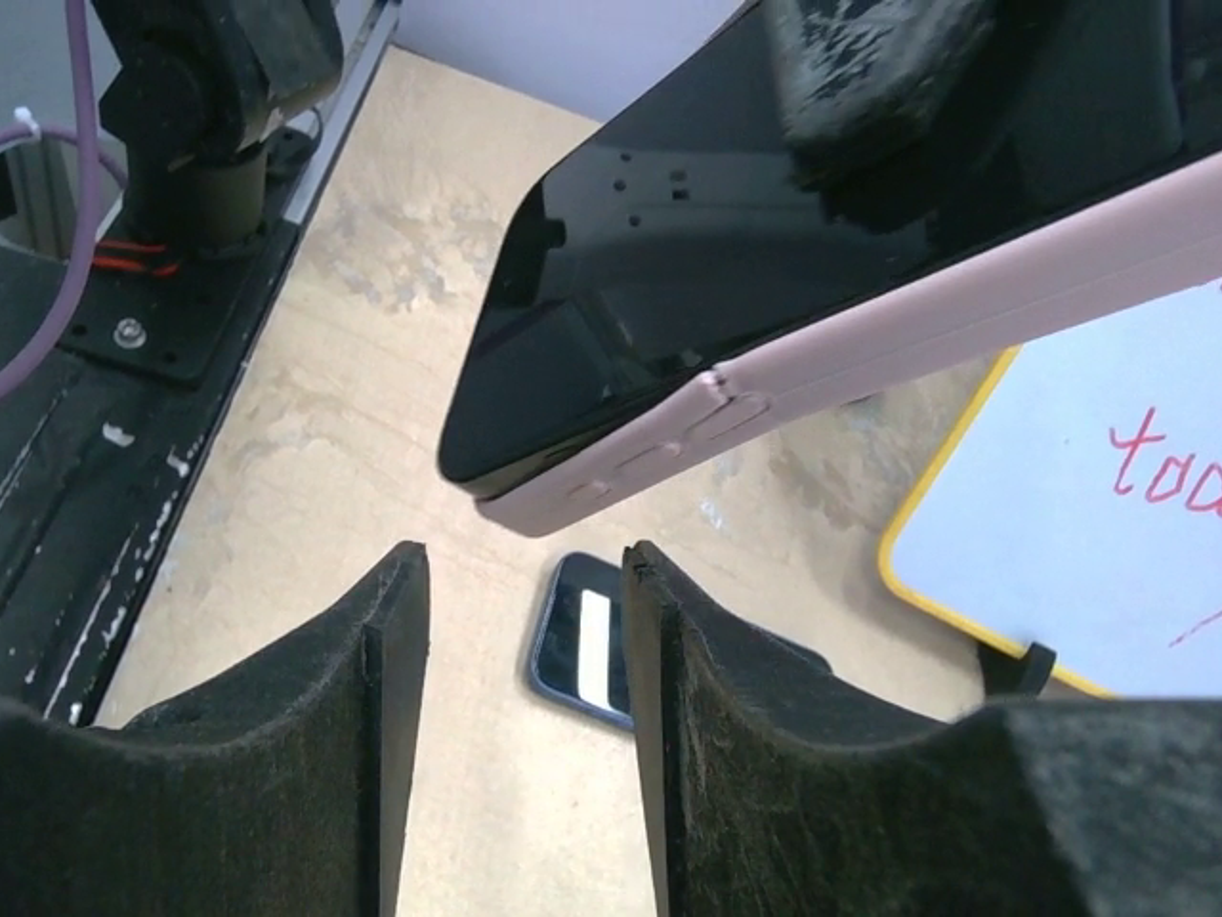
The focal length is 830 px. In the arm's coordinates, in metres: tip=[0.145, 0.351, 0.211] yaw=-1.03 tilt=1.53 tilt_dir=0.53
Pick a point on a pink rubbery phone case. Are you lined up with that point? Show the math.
Pink rubbery phone case: at (1207, 220)
Where the gripper would land, going straight down: (525, 556)
Offset right in the picture ≈ 0.025 m
Offset up in the picture ≈ -0.023 m, ignoring height (the point only appears above the landing spot because of the viewpoint)
Picture right, in the arm's axes = (cos(yaw), sin(yaw)) = (cos(-1.03), sin(-1.03)) = (0.515, -0.857)
Picture up, in the arm's axes = (-sin(yaw), cos(yaw)) = (0.857, 0.515)
Move = offset right × picture right + offset up × picture up = 0.025 × (0.515, -0.857) + (-0.023) × (0.857, 0.515) = (-0.007, -0.033) m
New position = tip + move = (0.145, 0.351) + (-0.007, -0.033) = (0.138, 0.318) m
Distance to move = √((-0.007)² + (-0.033)²) = 0.034 m
Lined up (within 0.02 m)? 0.034 ≥ 0.02, so no
